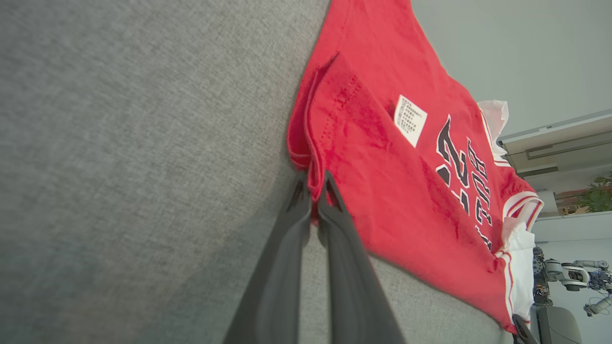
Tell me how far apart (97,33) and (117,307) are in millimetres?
84

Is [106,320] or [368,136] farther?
[368,136]

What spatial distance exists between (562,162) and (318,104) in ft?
12.82

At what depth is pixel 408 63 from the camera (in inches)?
6.92

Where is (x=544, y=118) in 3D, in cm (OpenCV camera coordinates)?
(74.8, -14.2, 69.7)

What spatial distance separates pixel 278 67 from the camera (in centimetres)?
10.6

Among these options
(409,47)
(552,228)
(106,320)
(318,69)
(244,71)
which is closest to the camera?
(106,320)

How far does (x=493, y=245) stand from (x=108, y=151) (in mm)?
361

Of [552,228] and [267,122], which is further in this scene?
[552,228]

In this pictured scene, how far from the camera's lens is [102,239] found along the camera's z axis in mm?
66

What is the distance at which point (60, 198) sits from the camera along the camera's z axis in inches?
2.38

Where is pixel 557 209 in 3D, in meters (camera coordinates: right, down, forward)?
(3.179, 0.576, 2.778)

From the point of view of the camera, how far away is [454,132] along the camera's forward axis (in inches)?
8.82

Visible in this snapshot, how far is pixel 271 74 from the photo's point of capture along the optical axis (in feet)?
0.34

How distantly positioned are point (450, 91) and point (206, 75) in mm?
239

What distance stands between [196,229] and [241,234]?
1.6cm

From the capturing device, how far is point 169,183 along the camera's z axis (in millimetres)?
76

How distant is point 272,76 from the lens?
10.3cm

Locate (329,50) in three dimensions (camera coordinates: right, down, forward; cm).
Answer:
(1.3, -6.2, 12.6)

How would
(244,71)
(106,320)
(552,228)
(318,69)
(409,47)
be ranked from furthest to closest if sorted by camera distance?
(552,228) → (409,47) → (318,69) → (244,71) → (106,320)

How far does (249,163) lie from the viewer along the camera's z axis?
0.303ft

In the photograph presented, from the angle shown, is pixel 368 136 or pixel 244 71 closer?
pixel 244 71

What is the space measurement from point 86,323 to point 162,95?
73 mm
